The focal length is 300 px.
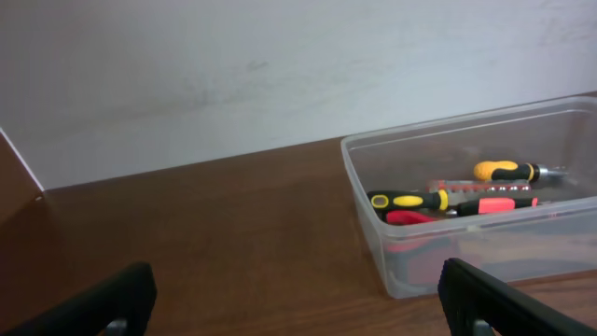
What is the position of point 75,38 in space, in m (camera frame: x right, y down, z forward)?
(-0.391, -0.226, 0.521)

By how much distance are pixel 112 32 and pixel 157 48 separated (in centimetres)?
7.6

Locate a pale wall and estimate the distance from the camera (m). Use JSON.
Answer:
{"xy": [232, 64], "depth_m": 0.556}

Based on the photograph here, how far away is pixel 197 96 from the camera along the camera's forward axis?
0.580m

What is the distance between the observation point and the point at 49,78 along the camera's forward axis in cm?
54.9

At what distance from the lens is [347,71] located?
1.881ft

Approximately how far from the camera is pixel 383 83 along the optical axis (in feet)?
1.930

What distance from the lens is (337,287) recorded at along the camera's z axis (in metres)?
0.314

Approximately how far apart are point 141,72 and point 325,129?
36.4 cm

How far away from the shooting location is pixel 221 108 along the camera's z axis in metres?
0.594

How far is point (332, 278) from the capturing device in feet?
1.064

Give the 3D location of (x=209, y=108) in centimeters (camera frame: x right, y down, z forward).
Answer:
(-17.7, -11.8, 59.3)

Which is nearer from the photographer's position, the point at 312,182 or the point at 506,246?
the point at 506,246

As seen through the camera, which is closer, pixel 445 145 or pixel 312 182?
pixel 445 145

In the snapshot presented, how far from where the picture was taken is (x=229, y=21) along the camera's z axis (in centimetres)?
52.2

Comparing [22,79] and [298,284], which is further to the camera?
[22,79]

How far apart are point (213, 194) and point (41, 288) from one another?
0.830ft

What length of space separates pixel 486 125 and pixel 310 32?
1.071ft
